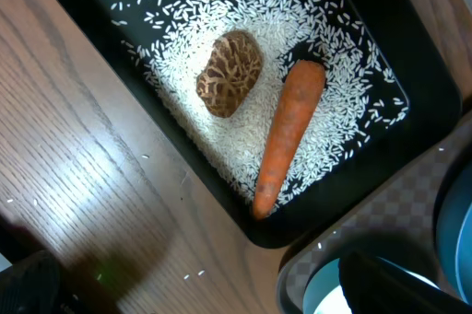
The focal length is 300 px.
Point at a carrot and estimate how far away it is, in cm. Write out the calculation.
Pixel: (306, 77)
Endpoints: (259, 219), (312, 62)
Apparent size = √((312 - 259)² + (219 - 62)²) = 166 px
True size ≈ 13.1 cm
Depth = focal length · true size / apparent size = 300 · 13.1 / 166 = 23.7 cm
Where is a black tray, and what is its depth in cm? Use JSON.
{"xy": [384, 11], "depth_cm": 21.3}
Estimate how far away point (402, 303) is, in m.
0.069
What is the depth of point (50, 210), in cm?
26.7
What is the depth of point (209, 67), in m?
0.221
